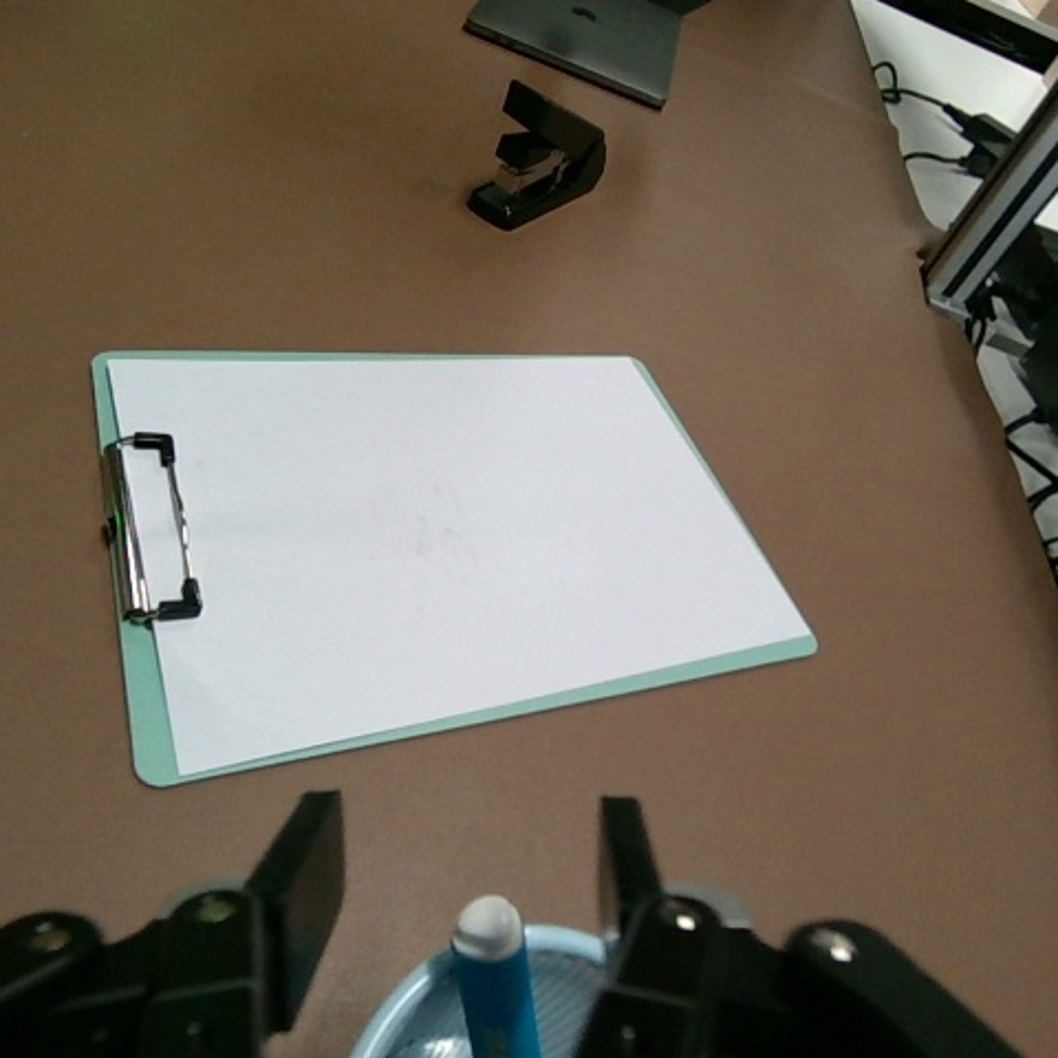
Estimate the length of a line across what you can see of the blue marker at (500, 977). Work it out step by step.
True size ≈ 1.3 cm
Edges: (459, 983), (526, 974)
Size in pixels = √((526 - 459)² + (983 - 974)²) = 68 px
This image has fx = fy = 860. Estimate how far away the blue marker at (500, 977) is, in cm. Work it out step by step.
Distance = focal length × true size / size in pixels = 860 × 1.3 / 68 = 16.4 cm
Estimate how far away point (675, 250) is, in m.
0.657
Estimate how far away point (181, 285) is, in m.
0.453
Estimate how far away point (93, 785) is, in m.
0.278
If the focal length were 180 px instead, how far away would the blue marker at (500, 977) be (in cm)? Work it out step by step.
Distance = focal length × true size / size in pixels = 180 × 1.3 / 68 = 3.4 cm
